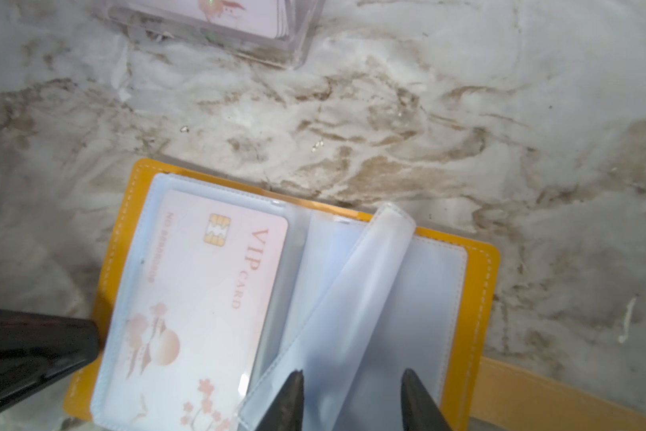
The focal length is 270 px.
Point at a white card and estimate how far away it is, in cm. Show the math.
Location: (208, 311)
Edges: (131, 304), (259, 339)
Size in pixels = sqrt((259 - 131)**2 + (339 - 304)**2) = 133 px
Real size ~ 5.4 cm
Distance from the camera = focal length * real size / size in pixels = 270 * 5.4 / 133 = 11.0 cm
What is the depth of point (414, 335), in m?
0.100
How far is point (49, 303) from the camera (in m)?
0.119
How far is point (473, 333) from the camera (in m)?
0.100
